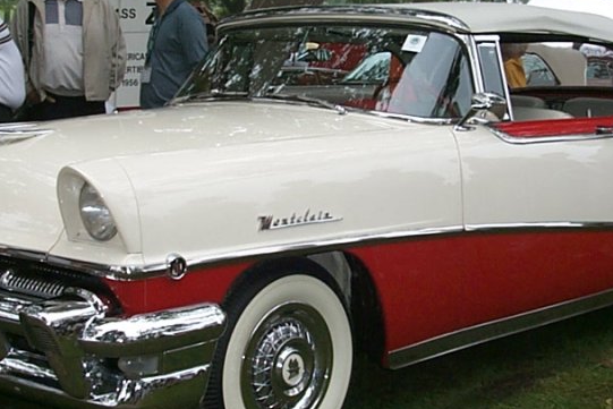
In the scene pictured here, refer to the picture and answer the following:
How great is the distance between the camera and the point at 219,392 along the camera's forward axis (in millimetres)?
3394

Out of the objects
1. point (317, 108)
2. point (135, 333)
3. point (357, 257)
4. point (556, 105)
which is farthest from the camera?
point (556, 105)

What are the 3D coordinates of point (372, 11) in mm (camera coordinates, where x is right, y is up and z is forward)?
(277, 812, 4595)

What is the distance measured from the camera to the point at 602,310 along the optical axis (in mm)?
5867

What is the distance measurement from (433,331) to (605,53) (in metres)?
2.23

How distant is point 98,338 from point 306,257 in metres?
0.82

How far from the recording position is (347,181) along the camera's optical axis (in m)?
3.68

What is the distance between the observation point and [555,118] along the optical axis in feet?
15.4

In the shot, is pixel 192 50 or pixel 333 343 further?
pixel 192 50

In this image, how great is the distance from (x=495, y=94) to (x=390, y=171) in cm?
75

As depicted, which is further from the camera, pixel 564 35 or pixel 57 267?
pixel 564 35

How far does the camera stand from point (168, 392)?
3.15 m

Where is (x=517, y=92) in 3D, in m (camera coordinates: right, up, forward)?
(1.15, 0.61, 5.94)

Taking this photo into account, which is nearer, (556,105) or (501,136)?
(501,136)

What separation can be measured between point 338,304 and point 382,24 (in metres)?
1.35

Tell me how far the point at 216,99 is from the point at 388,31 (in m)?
0.87

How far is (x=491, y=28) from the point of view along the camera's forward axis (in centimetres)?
445

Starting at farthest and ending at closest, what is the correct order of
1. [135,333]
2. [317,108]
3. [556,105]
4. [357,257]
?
[556,105], [317,108], [357,257], [135,333]

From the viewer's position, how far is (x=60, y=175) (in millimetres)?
3214

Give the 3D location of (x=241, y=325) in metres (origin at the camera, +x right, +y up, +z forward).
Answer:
(-0.20, -0.38, 3.42)

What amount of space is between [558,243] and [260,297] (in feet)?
5.10

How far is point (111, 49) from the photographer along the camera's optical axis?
5.93m

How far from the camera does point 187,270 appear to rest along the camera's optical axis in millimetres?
3205
